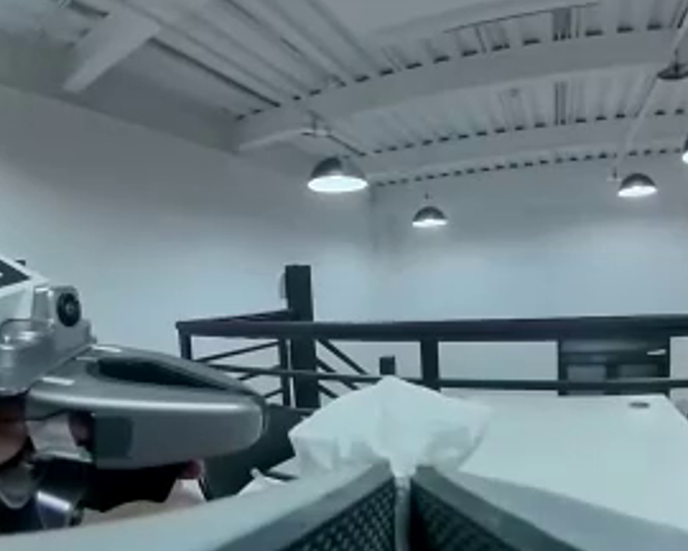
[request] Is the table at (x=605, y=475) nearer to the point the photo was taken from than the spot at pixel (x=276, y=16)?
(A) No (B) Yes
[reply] (B) Yes
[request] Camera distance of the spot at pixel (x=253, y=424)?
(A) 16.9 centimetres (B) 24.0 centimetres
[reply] (A) 16.9 centimetres
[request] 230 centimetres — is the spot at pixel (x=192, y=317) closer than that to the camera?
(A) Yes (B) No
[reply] (B) No
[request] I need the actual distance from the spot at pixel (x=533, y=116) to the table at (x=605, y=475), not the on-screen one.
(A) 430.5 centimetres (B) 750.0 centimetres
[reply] (A) 430.5 centimetres
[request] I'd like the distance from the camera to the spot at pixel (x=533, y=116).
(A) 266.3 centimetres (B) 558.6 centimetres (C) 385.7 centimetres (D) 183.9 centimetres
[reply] (C) 385.7 centimetres
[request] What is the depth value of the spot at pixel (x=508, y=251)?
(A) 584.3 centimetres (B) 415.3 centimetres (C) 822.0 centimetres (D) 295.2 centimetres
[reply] (A) 584.3 centimetres
